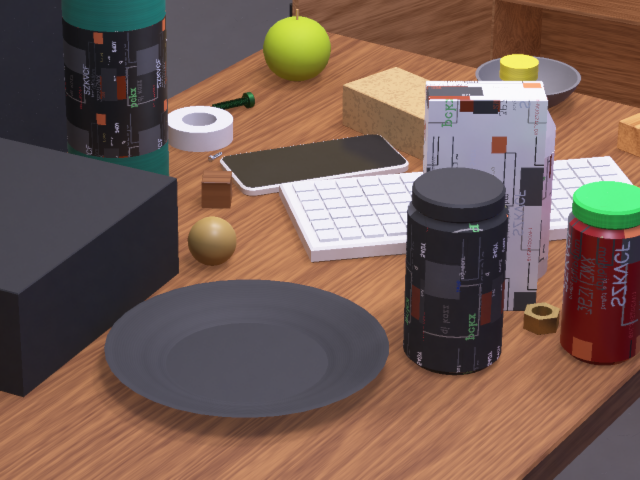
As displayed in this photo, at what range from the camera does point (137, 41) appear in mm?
1878

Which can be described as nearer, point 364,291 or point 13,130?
point 364,291

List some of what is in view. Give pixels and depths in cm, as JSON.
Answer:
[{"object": "cube", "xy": [216, 189], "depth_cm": 191.5}, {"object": "nut", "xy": [541, 318], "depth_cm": 172.2}]

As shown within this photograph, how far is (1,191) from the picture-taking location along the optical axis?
1748 mm

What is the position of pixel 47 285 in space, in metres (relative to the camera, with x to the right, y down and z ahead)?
(-0.198, 0.033, 1.630)

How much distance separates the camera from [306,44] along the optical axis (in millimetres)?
2146

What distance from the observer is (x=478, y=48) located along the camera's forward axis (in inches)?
135.07

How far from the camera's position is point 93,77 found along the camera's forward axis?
1.89 metres

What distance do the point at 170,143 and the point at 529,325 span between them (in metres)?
0.46

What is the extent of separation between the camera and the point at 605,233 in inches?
64.30

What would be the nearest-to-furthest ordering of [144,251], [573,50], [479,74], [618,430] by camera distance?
[144,251] → [479,74] → [618,430] → [573,50]

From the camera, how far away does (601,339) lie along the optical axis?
1.67 metres

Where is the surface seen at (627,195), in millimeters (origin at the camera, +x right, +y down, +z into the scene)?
(226, -33, 1651)

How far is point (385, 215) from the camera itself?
1875 mm

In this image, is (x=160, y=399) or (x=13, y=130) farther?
(x=13, y=130)

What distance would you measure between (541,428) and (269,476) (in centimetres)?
20.4

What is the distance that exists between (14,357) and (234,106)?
0.55 m

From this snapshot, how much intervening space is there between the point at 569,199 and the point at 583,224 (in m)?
0.27
